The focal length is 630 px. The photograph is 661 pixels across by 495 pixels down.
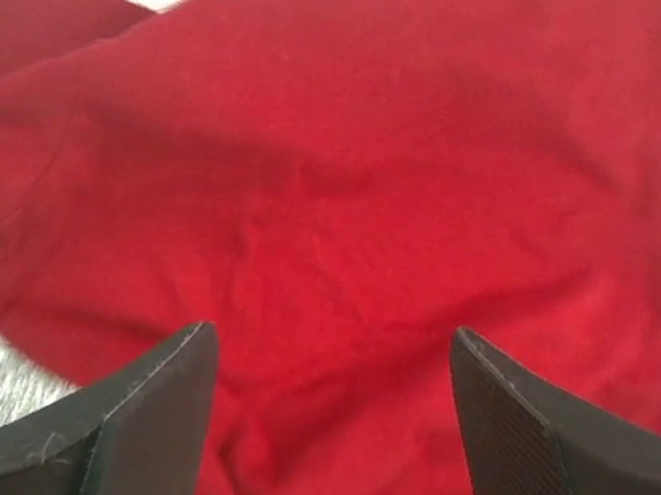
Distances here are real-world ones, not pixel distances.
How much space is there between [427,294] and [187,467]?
0.733 ft

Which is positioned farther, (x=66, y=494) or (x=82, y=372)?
(x=82, y=372)

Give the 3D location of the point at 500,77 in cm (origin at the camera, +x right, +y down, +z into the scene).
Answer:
(9.2, -9.2, 34.1)

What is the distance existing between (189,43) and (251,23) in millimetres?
31

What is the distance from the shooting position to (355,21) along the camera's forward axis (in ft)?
0.984

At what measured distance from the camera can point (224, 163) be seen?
0.919 ft

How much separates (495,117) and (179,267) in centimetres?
18.6

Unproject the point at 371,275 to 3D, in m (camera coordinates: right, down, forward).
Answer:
(0.021, 0.014, 0.317)

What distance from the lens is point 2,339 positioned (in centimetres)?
25.9

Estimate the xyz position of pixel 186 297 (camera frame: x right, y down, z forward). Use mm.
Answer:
(-65, 23, 283)

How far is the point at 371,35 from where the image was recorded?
0.997ft

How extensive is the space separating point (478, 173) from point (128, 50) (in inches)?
7.38

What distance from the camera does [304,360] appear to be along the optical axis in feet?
0.996

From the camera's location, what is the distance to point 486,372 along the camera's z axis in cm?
10.8

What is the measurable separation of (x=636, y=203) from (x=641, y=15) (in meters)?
0.114

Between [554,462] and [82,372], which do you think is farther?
[82,372]

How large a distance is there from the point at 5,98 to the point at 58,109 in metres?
0.019

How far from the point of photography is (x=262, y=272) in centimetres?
29.6

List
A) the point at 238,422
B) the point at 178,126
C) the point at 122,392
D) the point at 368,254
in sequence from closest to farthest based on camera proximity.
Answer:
1. the point at 122,392
2. the point at 178,126
3. the point at 238,422
4. the point at 368,254

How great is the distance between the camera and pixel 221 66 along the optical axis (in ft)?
0.861

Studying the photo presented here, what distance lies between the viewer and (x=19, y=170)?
9.73 inches

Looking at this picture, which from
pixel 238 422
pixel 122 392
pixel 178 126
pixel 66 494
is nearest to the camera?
pixel 66 494
